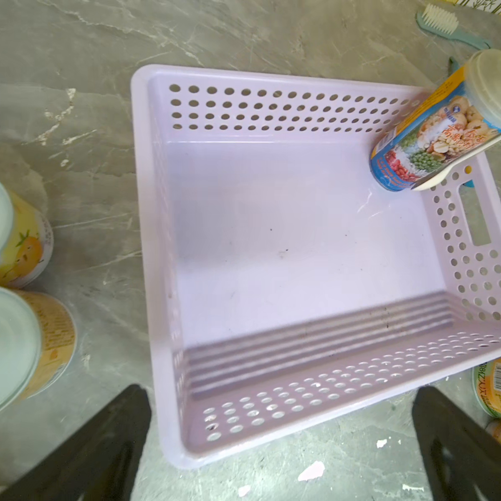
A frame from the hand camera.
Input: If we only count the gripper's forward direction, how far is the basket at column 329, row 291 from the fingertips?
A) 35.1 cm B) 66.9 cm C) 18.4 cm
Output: C
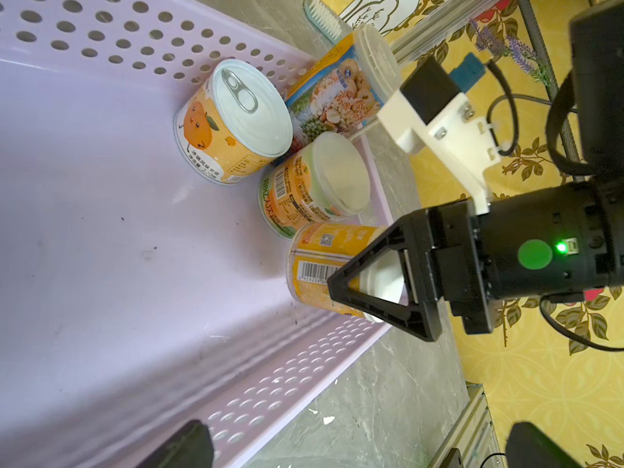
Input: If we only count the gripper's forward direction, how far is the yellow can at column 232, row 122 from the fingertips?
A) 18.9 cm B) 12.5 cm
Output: A
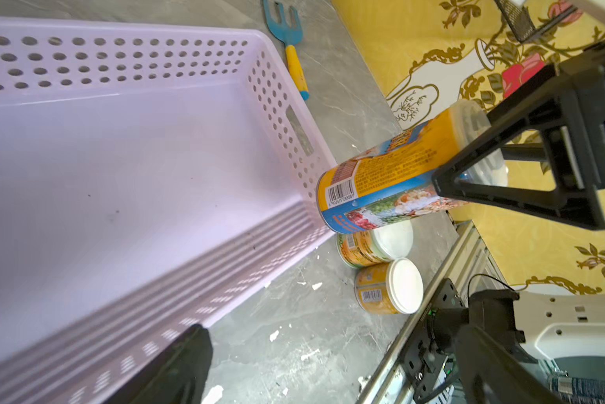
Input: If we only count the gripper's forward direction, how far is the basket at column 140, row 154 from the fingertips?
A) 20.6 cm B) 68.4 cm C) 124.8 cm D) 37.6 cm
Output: A
